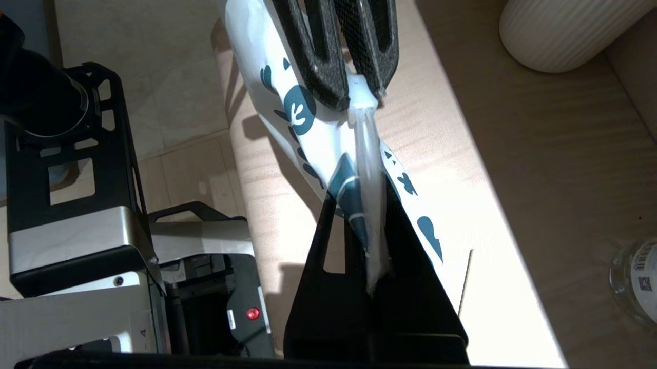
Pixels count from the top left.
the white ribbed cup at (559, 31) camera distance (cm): 26.1
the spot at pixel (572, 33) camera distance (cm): 25.8
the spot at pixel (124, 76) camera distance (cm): 127.4
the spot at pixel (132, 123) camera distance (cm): 120.6
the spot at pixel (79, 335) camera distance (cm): 28.4
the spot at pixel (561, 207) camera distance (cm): 27.2
